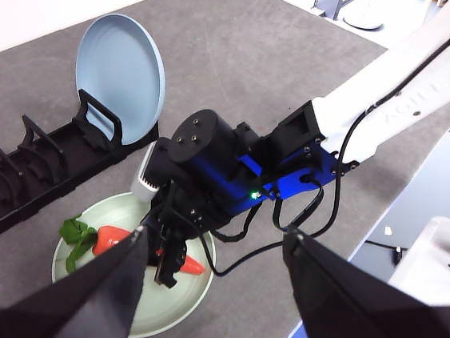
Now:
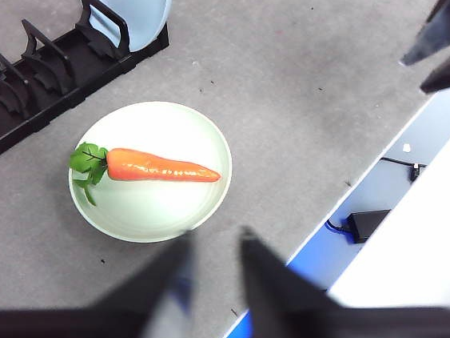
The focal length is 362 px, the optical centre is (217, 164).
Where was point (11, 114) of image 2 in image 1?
[2, 202]
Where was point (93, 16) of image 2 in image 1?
[89, 111]
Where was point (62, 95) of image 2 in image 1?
[53, 185]
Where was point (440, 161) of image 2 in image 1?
[414, 253]
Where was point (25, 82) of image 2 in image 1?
[20, 173]
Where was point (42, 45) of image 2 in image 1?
[39, 137]
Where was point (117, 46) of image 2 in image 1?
[110, 139]
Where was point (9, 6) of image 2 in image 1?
[11, 100]
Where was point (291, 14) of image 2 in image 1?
[270, 112]
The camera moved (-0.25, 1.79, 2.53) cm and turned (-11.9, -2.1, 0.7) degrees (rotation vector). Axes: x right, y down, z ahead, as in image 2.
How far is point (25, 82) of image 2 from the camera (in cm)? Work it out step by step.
Same point in image 1: (20, 173)
Lens distortion: small
Without the rotation = (20, 173) rotated by (11.9, 2.1, -0.7) degrees = (34, 100)
Shift in y = 100 - 82 = 18 px
Pixels from centre = 100 - 164 = -64 px
Depth = (focal length * move down - pixels from centre * move ahead) / shift = (362 * 1.79 - (-64) * 2.53) / 18 = (647.98 - (-161.92)) / 18 = 809.9 / 18 = 45.0 cm
